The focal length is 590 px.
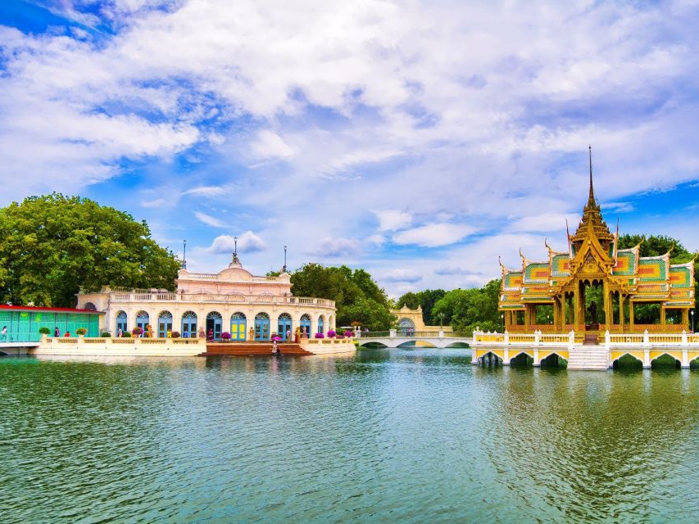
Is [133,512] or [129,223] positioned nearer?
[133,512]

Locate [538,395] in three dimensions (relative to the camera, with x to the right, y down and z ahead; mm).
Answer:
(7420, 5255, 23051)

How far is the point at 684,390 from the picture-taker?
24150 millimetres

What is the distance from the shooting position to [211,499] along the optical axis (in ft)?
35.0

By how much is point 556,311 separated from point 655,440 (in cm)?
2571

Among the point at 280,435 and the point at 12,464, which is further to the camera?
the point at 280,435

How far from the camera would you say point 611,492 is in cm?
1119

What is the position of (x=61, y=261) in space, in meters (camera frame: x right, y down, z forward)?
(-23.91, -0.03, 48.86)

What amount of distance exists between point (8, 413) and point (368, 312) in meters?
59.4

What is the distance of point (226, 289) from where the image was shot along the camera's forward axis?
196 ft

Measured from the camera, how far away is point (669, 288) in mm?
37577

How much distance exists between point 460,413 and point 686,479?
26.8 ft

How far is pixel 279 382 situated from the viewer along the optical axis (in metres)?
27.5

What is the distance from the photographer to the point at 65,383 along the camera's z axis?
25.6 metres

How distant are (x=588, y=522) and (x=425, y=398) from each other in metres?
13.6

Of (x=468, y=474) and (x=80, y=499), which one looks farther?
(x=468, y=474)

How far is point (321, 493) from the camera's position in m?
11.1

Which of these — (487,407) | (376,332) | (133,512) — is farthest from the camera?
(376,332)

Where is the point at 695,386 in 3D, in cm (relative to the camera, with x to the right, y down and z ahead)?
(1522, 547, 2589)

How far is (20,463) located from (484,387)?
19.0m

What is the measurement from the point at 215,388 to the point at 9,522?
15381 mm

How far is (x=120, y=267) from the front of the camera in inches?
2036

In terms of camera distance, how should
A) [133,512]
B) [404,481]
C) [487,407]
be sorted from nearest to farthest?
[133,512]
[404,481]
[487,407]
